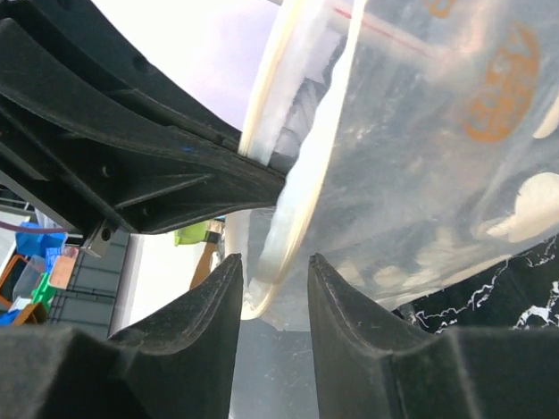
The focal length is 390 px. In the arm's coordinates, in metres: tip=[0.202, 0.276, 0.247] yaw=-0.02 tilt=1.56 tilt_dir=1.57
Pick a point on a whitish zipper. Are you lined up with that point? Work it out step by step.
Whitish zipper: at (292, 188)
Going straight down, the gripper lands at: (270, 257)
Error right in the image ≈ 0.021 m
Error up in the image ≈ 0.020 m
Image right, in the arm's axes = (cos(yaw), sin(yaw)) = (cos(-0.02), sin(-0.02)) = (1.000, -0.020)
Image up, in the arm's axes = (-sin(yaw), cos(yaw)) = (0.020, 1.000)
Move = error right × image right + error up × image up = 0.021 × (1.000, -0.020) + 0.020 × (0.020, 1.000) = (0.021, 0.020) m
Target = tip + move = (0.202, 0.276) + (0.021, 0.020) = (0.223, 0.296) m
Distance to move = √(0.021² + 0.020²) = 0.029 m
Lined up (within 0.02 m)? 0.029 ≥ 0.02, so no
